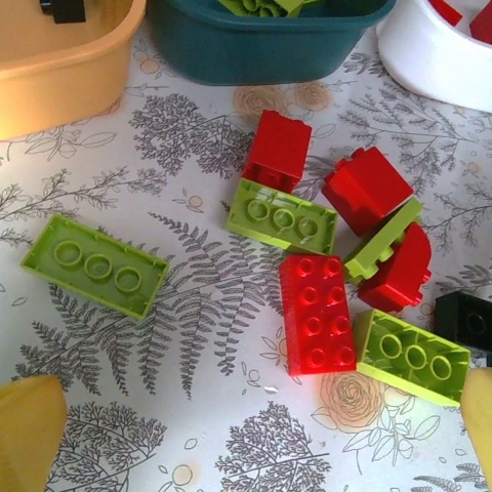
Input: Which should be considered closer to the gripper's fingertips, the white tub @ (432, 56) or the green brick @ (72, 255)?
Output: The green brick
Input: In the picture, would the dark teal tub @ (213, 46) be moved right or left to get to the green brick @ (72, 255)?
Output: Left
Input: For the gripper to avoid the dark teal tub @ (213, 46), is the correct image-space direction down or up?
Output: Down
